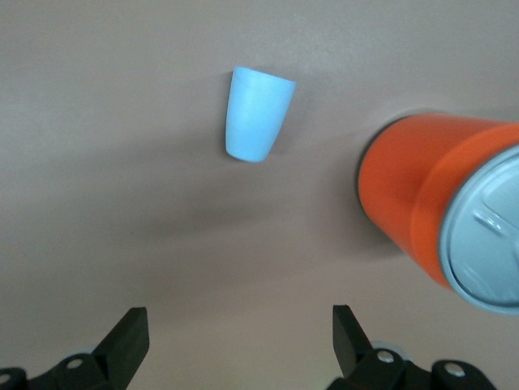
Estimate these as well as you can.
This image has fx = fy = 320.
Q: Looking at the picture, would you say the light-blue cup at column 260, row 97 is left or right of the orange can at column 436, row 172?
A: Left.
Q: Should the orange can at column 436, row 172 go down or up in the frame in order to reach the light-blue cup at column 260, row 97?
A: Up.
